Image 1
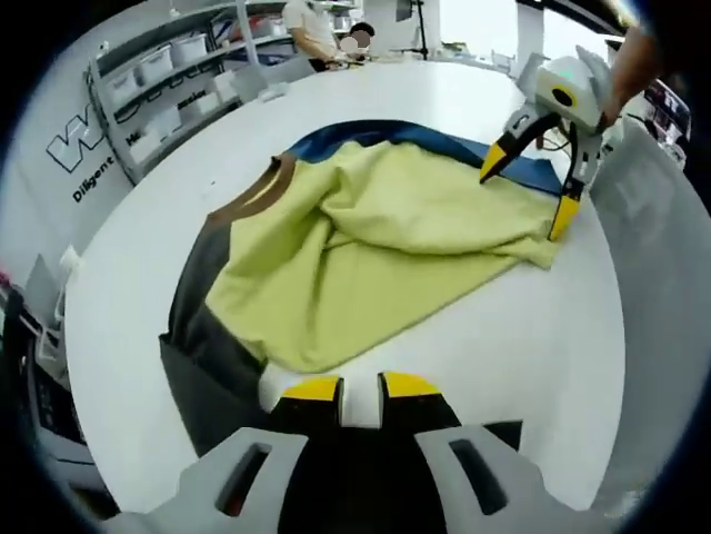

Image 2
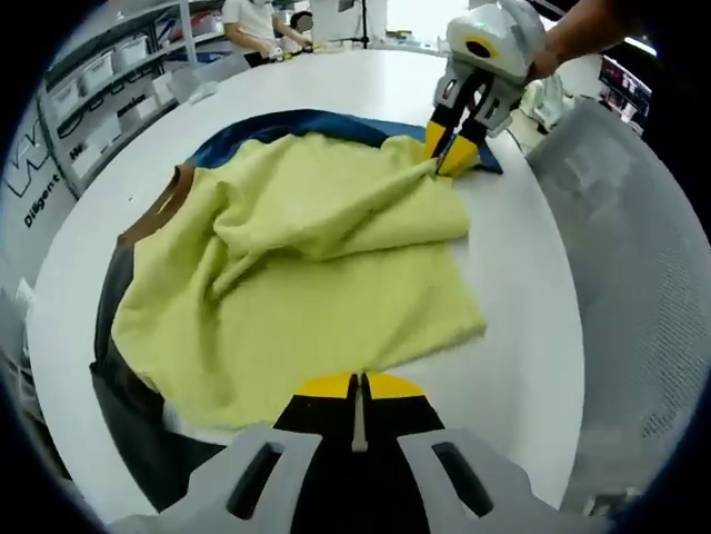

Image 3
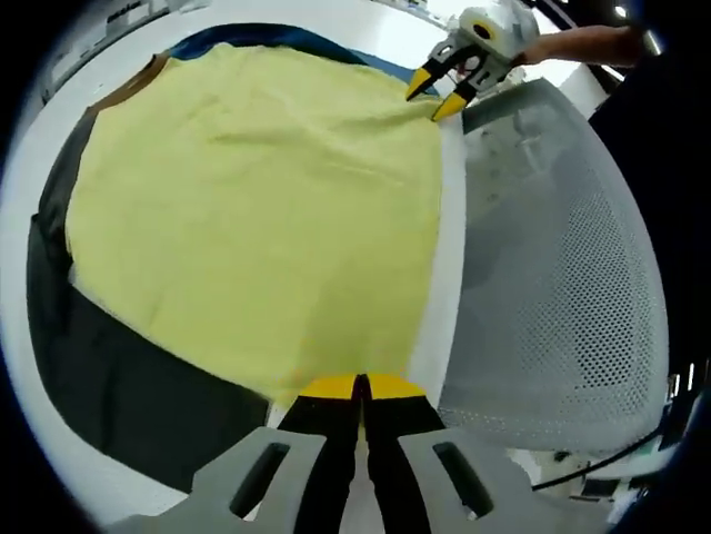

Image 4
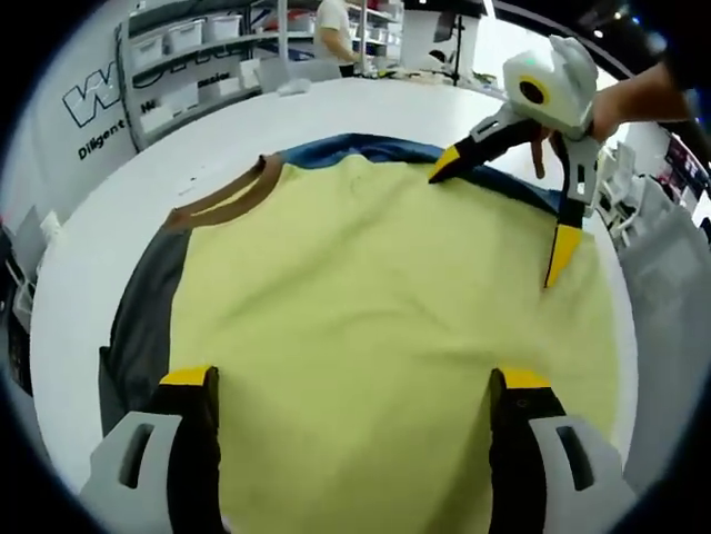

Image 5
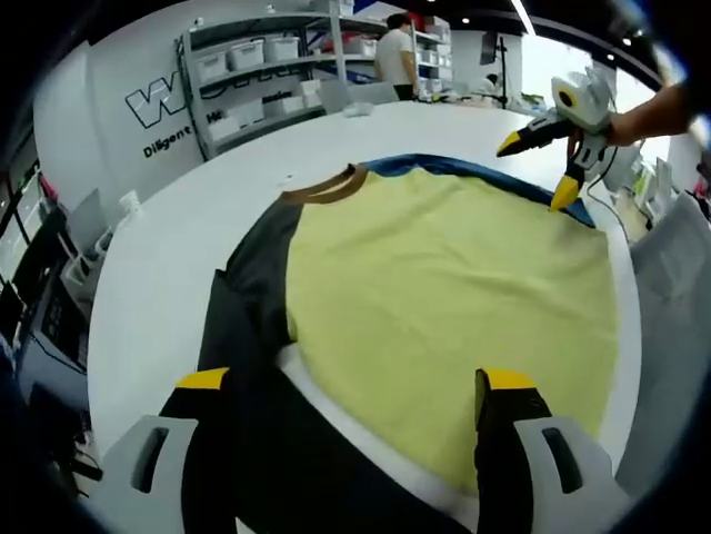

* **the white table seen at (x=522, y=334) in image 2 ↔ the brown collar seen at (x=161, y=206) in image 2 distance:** 14.5 inches.
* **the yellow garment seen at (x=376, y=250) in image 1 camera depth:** 7.9 inches.
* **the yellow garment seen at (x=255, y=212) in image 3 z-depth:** 5.2 inches.
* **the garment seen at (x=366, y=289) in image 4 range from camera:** 5.7 inches.
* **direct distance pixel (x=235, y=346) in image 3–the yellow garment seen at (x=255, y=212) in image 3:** 3.1 inches.
